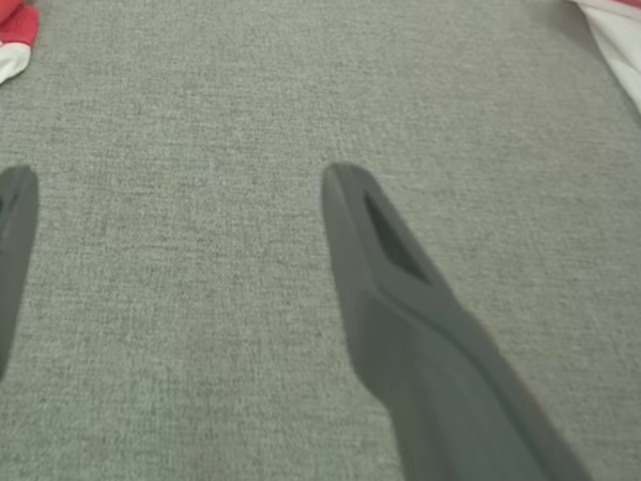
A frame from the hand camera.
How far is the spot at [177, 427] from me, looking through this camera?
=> 7.1 inches
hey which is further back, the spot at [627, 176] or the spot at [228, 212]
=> the spot at [627, 176]
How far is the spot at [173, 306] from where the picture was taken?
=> 7.9 inches
